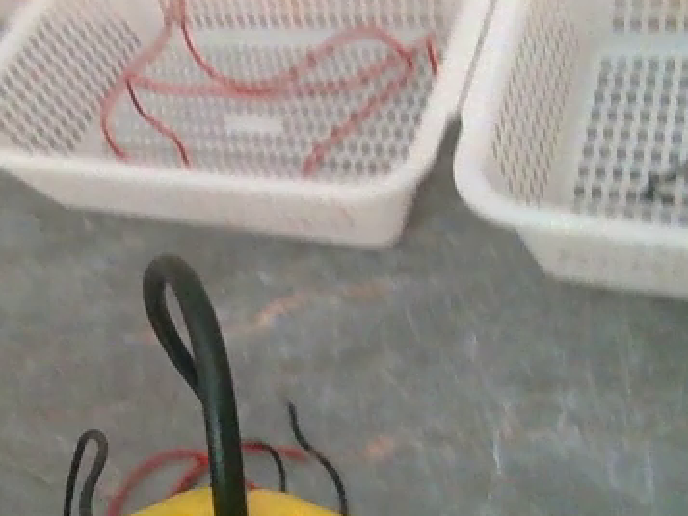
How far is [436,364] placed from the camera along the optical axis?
43.4 centimetres

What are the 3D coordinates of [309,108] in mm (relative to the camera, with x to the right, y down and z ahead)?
(-27, -112, 563)

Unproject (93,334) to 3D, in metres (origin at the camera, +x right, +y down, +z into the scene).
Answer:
(-0.170, 0.052, 0.496)

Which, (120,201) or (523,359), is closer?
(523,359)

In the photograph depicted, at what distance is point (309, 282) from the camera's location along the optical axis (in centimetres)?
48.3

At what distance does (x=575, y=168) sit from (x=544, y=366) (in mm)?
133

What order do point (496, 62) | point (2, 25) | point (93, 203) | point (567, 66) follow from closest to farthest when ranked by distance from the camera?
point (496, 62)
point (567, 66)
point (93, 203)
point (2, 25)

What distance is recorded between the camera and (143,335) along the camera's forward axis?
0.49 m

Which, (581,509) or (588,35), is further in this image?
(588,35)

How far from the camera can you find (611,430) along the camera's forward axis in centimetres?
39.6

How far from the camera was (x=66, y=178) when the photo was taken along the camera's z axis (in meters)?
0.45

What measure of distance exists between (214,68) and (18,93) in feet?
0.53

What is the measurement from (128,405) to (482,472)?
215mm

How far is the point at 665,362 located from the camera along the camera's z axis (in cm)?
41.0

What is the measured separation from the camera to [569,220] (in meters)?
0.34

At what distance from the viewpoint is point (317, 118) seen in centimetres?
55.5

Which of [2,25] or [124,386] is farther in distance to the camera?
[2,25]

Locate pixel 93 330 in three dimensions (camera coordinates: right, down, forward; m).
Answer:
(-0.171, 0.049, 0.498)

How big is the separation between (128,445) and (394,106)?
294mm

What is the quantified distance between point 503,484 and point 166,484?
18.4 centimetres

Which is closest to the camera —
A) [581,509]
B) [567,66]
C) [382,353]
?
[581,509]

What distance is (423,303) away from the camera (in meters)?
0.46

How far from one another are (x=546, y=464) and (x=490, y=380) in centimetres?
5.3
